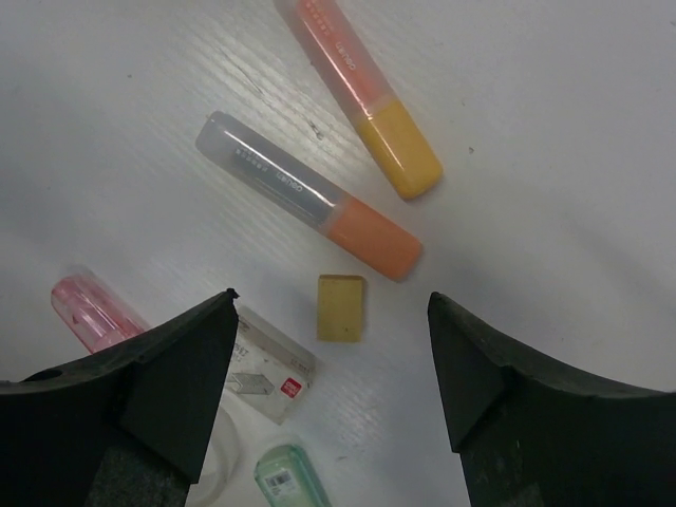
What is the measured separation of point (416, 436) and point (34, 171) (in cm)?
24.3

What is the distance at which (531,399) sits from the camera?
0.067m

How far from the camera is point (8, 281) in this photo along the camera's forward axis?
0.217 metres

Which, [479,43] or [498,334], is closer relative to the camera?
[498,334]

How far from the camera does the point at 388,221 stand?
0.643 ft

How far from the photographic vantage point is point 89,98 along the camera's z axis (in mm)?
202

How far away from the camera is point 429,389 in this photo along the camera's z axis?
22.1 cm

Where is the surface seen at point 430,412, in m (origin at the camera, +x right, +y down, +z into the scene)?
(0.045, 0.087, 0.223)

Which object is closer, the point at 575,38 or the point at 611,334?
the point at 575,38

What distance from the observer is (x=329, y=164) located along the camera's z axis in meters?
0.205

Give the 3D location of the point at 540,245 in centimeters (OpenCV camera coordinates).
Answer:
(9.8, -0.2, 20.9)

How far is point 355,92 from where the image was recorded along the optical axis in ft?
0.611

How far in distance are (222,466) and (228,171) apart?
0.161 metres

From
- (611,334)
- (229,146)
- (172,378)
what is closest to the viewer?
(172,378)

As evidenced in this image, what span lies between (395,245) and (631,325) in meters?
0.134

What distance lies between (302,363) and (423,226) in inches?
3.71

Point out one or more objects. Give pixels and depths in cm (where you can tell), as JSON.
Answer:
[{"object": "clear-bodied orange-capped highlighter", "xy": [312, 196]}, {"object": "small yellow rectangular eraser", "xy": [340, 306], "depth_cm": 20.3}]

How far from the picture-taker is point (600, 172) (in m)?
0.203
